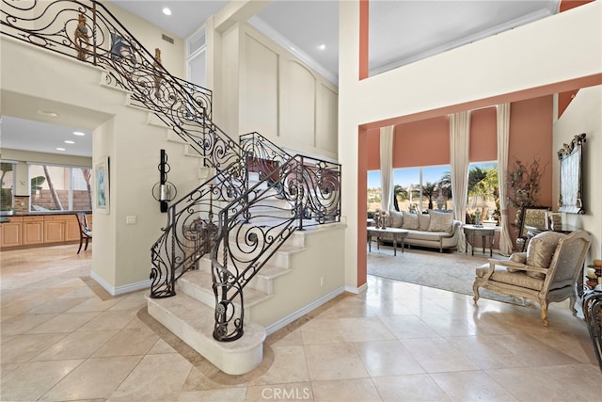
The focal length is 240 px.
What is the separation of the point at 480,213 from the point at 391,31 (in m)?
5.46

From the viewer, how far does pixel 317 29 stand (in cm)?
606

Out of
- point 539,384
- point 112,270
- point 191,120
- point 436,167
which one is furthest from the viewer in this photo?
point 436,167

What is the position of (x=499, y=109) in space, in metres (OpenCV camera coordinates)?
(5.21, -2.40, 6.34)

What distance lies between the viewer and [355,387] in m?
1.87

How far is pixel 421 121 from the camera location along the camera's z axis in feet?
25.2

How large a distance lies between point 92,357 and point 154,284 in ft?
3.56

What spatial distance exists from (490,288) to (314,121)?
6.20 meters

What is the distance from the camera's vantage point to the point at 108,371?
2035mm

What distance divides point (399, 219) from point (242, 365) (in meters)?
6.66

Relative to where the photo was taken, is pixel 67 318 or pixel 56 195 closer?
pixel 67 318

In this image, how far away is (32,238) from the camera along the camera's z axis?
7160 mm

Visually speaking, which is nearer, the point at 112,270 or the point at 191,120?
the point at 112,270

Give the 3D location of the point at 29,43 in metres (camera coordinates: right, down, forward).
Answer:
(-3.37, -1.95, 2.99)

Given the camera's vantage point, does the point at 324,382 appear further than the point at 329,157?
No

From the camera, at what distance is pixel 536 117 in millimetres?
5949

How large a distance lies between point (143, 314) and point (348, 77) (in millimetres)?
4442

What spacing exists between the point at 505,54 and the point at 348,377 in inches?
142

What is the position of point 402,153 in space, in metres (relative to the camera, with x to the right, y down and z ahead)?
(3.44, -1.60, 8.20)

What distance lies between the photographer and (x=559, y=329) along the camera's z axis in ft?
8.84

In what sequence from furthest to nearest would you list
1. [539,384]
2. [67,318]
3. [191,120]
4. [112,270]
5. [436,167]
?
1. [436,167]
2. [191,120]
3. [112,270]
4. [67,318]
5. [539,384]

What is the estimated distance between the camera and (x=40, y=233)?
24.0 ft

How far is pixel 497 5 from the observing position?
17.5 feet
